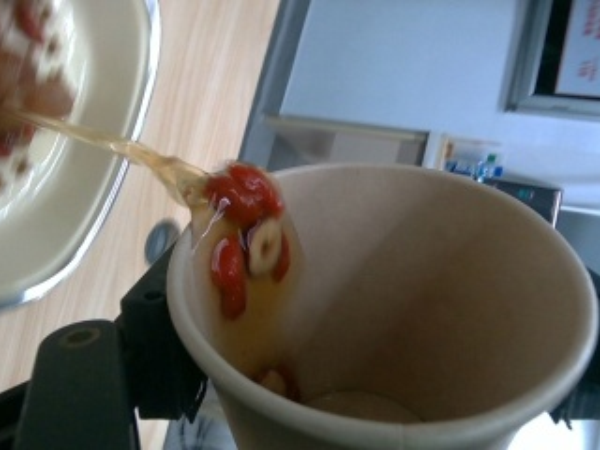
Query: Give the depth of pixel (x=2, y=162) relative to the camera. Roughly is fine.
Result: Looks like 151 millimeters.
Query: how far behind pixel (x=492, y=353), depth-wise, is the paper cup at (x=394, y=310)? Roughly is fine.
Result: Just about 37 millimeters.
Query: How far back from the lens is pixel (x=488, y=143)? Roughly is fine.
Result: About 1346 millimeters.
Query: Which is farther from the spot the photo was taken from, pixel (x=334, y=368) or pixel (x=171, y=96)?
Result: pixel (x=171, y=96)
